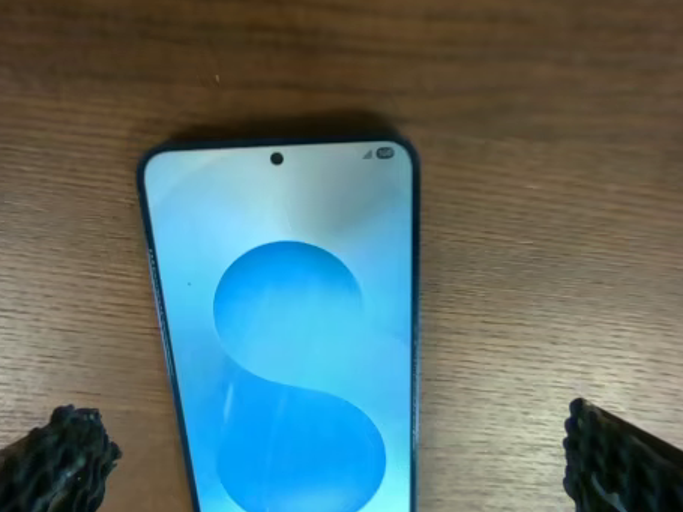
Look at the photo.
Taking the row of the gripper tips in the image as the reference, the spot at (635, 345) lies above it.
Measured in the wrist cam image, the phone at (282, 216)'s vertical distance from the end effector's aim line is 2.4 cm up.
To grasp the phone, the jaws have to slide left.
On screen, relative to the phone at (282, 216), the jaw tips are lower.
